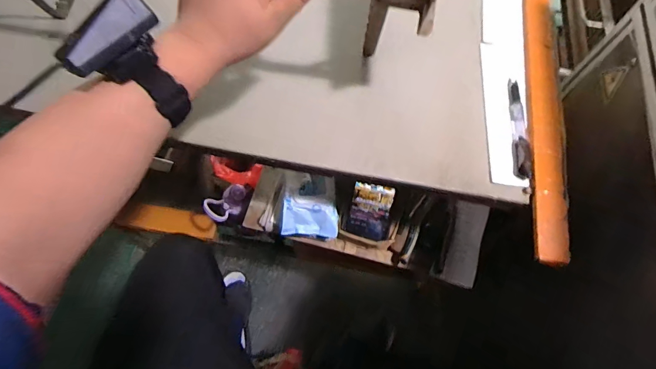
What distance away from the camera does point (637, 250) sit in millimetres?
408

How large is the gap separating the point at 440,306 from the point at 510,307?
355 millimetres

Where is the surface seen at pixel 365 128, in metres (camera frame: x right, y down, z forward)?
(0.047, -0.070, 0.480)

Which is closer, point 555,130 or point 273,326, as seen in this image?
point 555,130

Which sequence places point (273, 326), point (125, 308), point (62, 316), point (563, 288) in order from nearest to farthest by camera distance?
point (563, 288) < point (125, 308) < point (62, 316) < point (273, 326)

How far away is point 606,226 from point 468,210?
21.0 cm

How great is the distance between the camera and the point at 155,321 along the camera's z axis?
26.53 inches

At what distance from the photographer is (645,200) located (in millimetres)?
402

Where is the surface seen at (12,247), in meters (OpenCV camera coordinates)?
(-0.198, 0.040, 0.238)

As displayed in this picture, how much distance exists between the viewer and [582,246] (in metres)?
0.474

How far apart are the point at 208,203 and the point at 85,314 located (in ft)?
1.125

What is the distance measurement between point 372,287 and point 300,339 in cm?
24.3

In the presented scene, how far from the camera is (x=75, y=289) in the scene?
28.52 inches

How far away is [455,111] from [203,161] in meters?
0.570

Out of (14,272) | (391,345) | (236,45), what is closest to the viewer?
(14,272)

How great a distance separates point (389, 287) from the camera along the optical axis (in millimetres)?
985

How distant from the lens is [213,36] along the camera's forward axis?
0.302 metres

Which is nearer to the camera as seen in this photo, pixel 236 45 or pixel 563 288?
pixel 236 45

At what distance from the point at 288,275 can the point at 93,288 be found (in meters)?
0.486

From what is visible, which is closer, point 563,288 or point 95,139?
point 95,139

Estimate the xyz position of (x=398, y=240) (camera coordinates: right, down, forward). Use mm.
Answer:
(116, 91, 624)

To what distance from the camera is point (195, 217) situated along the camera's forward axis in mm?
853

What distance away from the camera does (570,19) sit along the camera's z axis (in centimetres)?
68.8
